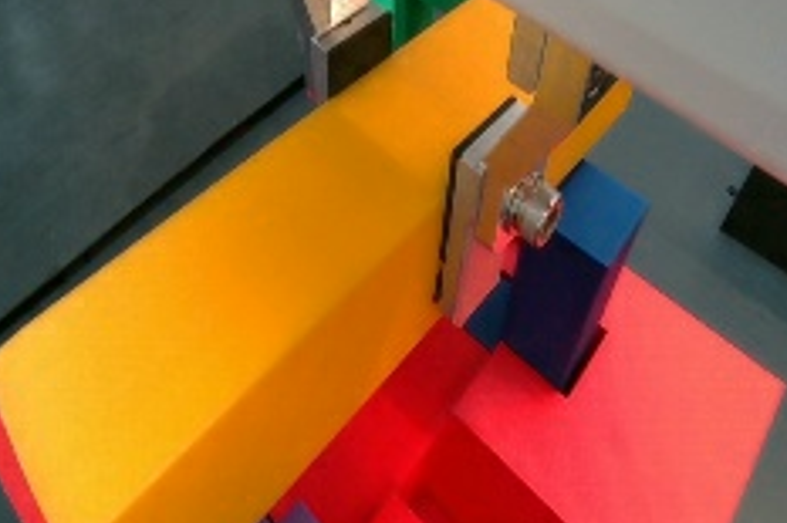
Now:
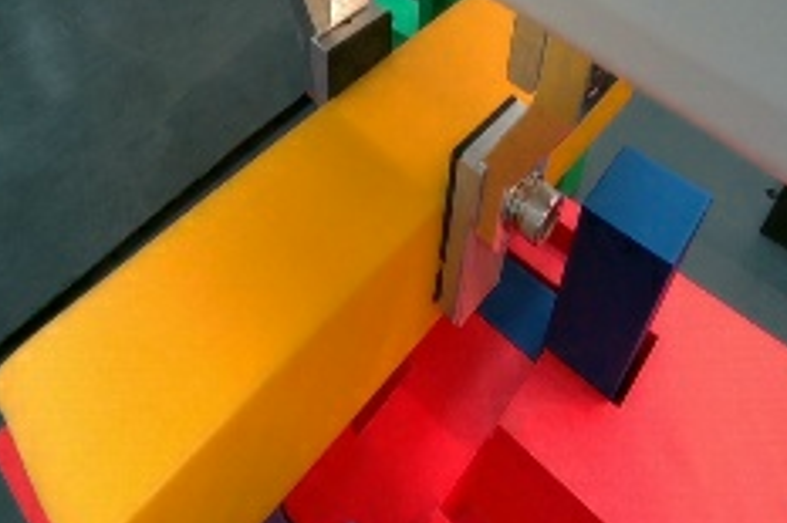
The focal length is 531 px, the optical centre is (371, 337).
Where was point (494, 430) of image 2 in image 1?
[451, 418]
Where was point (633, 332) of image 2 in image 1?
[576, 328]
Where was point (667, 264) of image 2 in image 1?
[600, 266]
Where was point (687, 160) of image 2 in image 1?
[654, 158]
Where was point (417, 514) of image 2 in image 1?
[376, 496]
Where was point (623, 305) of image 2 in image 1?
[566, 303]
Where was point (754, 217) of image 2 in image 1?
[715, 215]
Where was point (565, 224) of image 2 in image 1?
hidden
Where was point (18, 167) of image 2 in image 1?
[3, 160]
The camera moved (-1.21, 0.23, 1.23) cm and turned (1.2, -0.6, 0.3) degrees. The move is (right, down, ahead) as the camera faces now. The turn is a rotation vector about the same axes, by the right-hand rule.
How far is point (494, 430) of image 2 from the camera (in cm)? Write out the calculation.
In image 1: (451, 418)
Lens distortion: small, but non-square pixels can throw off triangulation
Depth ≈ 19.6 cm
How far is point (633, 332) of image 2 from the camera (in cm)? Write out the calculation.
In image 1: (576, 328)
Lens distortion: small
Without the rotation = (576, 328) rotated by (-1.2, 0.6, -0.3) degrees = (582, 338)
Parallax in x = 582 − 633 = -51 px
Pixels from centre = 582 − 371 = 211 px
Depth = (focal length × move right − pixels from centre × move ahead) ÷ parallax = (531 × (-1.21) − 211 × 1.23) ÷ (-51) = (-642.51 − 259.53) ÷ (-51) = -902.04 ÷ (-51) = 17.7 cm
